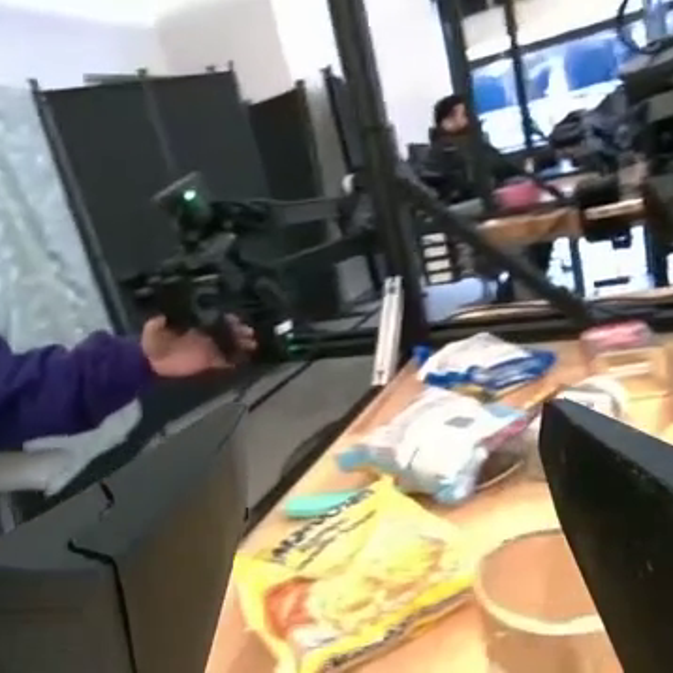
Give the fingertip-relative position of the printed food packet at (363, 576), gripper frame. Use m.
left by 0.00 m / down by 0.20 m / forward by 0.18 m
